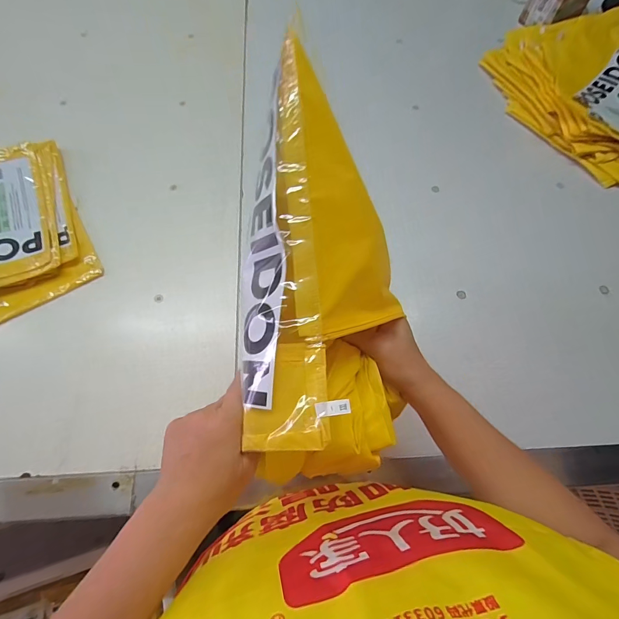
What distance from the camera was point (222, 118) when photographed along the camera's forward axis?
2.259ft

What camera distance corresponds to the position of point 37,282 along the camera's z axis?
0.543m

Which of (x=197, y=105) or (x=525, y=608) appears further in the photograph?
(x=197, y=105)

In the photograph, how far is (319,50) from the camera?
0.806 metres

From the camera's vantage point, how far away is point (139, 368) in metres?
0.508

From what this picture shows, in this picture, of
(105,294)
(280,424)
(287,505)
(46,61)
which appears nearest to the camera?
(280,424)

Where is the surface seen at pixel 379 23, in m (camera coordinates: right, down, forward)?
(0.165, -0.678, 0.832)

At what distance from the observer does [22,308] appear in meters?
0.537

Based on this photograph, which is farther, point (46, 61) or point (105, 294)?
point (46, 61)

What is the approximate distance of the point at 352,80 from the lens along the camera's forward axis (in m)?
0.784

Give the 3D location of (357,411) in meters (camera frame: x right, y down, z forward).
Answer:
(0.043, 0.092, 0.314)

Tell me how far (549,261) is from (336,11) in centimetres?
78.3

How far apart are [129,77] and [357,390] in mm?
829

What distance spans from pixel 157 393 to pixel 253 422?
294mm

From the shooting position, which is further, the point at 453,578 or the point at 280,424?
the point at 280,424

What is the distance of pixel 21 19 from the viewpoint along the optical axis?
0.828 m

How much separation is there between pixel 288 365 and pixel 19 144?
72.0 cm

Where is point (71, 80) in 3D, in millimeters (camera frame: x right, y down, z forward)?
(-507, -488, 746)

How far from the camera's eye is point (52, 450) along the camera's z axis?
1.522 feet

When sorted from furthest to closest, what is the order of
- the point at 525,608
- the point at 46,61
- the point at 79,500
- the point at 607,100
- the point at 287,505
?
the point at 46,61 > the point at 607,100 > the point at 79,500 > the point at 287,505 > the point at 525,608

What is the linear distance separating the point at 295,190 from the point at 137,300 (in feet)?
1.274

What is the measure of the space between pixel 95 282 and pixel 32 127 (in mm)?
371

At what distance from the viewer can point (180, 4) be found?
0.840 meters
